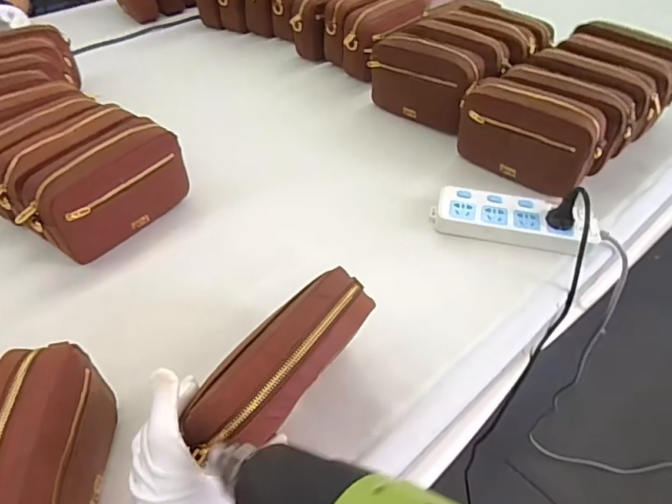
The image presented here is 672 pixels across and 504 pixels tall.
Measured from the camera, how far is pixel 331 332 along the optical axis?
39.2 cm

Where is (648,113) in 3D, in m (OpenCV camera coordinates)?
(0.442, -0.196, 0.664)

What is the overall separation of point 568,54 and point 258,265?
22.59 inches

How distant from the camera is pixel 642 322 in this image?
1.34 m

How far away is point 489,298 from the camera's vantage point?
0.55 meters

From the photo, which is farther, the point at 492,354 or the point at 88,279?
the point at 88,279

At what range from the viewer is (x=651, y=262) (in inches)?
56.59

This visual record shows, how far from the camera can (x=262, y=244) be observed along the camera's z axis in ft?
2.08

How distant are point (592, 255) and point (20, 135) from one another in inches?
28.80

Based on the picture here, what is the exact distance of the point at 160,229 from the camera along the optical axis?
2.117 feet

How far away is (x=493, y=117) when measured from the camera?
65.4cm

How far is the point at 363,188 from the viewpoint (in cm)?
67.3

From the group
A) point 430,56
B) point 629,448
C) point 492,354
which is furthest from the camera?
point 629,448

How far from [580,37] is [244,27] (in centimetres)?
69.6

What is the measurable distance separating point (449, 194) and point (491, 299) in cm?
16.5

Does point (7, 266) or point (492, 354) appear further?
point (7, 266)

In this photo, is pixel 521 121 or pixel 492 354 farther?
pixel 521 121

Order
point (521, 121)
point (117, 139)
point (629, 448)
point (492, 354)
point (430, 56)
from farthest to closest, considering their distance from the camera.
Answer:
point (629, 448), point (430, 56), point (521, 121), point (117, 139), point (492, 354)

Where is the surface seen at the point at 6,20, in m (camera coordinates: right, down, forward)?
(-0.728, -0.513, 1.039)

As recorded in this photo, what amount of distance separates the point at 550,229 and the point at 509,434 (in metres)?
0.78

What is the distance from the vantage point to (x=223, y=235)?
646mm

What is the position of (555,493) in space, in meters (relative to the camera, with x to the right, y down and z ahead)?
(0.519, 0.572, 1.114)

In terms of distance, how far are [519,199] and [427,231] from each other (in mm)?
129
